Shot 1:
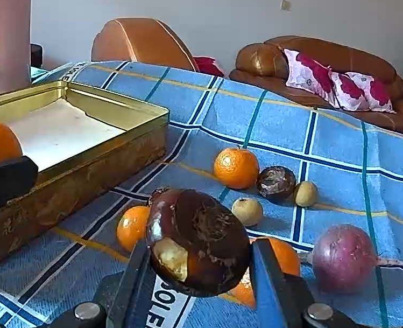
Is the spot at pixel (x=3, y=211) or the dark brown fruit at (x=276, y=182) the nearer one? spot at pixel (x=3, y=211)
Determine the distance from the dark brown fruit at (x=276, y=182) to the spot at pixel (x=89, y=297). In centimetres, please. 21.2
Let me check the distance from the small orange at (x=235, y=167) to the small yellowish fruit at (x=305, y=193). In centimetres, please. 7.6
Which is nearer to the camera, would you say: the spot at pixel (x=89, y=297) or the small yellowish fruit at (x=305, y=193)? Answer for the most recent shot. spot at pixel (x=89, y=297)
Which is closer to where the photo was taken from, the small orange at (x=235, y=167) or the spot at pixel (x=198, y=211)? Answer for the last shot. spot at pixel (x=198, y=211)
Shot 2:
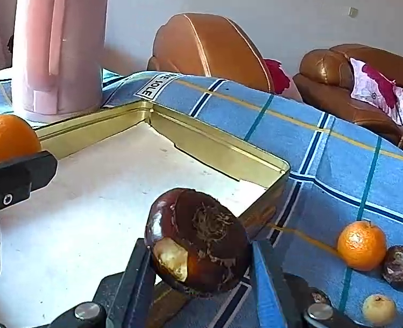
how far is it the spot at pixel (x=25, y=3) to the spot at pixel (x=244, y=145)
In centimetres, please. 32.0
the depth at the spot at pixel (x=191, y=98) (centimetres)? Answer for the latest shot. 43.9
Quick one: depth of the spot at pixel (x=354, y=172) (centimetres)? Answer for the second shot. 35.3
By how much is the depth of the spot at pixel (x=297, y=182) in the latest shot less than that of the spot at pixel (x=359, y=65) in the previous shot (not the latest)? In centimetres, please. 252.1
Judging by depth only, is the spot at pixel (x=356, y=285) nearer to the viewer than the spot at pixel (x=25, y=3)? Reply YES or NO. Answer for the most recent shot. YES.
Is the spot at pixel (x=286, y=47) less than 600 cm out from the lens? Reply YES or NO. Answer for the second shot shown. YES.
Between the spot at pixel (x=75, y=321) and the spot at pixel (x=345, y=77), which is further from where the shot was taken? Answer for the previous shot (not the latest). spot at pixel (x=345, y=77)
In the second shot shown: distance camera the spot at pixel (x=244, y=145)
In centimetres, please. 33.3
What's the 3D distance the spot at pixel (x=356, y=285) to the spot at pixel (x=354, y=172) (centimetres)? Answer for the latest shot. 14.9
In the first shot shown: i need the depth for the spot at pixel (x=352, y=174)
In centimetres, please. 37.8
